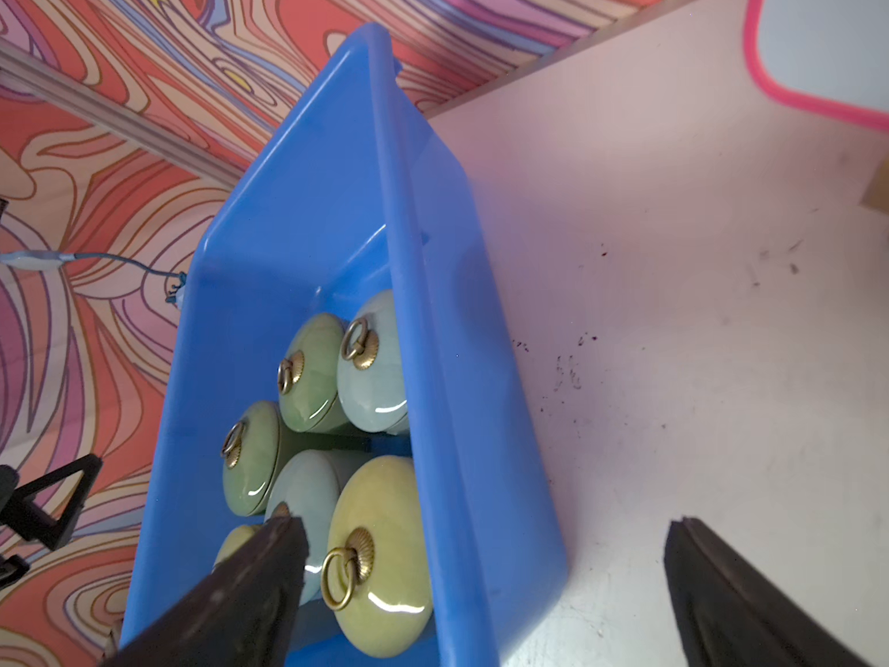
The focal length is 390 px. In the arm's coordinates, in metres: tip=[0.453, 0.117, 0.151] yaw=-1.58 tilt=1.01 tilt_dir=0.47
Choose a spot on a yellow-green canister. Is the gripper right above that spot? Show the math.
Yellow-green canister: at (377, 550)
Going straight down, the gripper lands at: (654, 517)
Gap right in the picture ≈ -0.101 m
Gap up in the picture ≈ -0.014 m
Picture right, in the arm's axes = (cos(yaw), sin(yaw)) = (cos(-1.58), sin(-1.58)) = (-0.009, -1.000)
Picture up, in the arm's axes = (-sin(yaw), cos(yaw)) = (1.000, -0.009)
Move = gap right × picture right + gap up × picture up = -0.101 × (-0.009, -1.000) + (-0.014) × (1.000, -0.009) = (-0.013, 0.101) m
Target = tip + move = (0.453, 0.117) + (-0.013, 0.101) = (0.440, 0.218) m
Length of the move = √((-0.013)² + 0.101²) = 0.102 m
Lined up (within 0.02 m)? 0.102 ≥ 0.02, so no
